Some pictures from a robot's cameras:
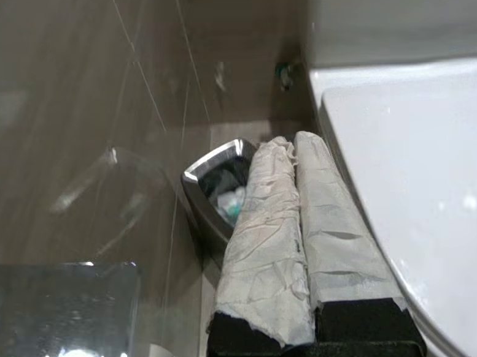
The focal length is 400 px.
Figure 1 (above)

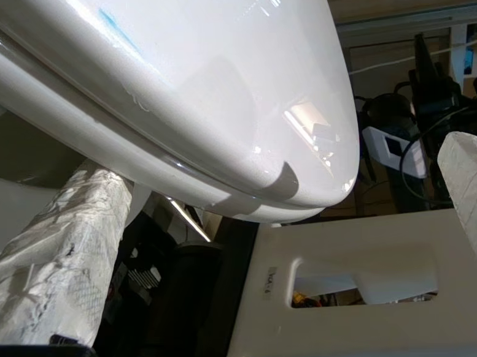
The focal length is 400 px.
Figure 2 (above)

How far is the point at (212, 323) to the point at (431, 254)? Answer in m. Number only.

0.229

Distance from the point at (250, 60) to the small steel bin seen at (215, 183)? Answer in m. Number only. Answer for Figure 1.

0.399

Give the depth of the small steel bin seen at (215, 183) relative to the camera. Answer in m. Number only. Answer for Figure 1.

0.894

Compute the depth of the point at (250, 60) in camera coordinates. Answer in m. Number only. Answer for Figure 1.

1.091

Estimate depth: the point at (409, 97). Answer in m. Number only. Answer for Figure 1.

0.642

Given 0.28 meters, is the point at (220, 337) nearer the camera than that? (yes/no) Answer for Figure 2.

no

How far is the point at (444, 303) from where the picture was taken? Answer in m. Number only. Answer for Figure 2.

0.330

